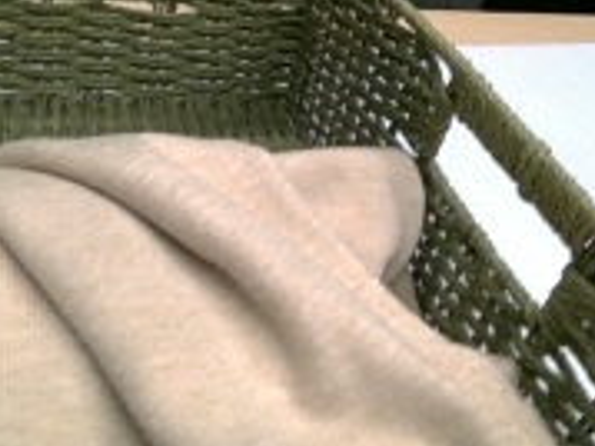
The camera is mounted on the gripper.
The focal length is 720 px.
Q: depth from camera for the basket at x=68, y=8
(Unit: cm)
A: 35.7 cm
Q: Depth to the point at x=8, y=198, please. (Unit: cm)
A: 21.1 cm
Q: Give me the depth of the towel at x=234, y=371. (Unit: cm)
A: 18.6 cm
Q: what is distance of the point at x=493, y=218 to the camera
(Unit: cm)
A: 39.4 cm
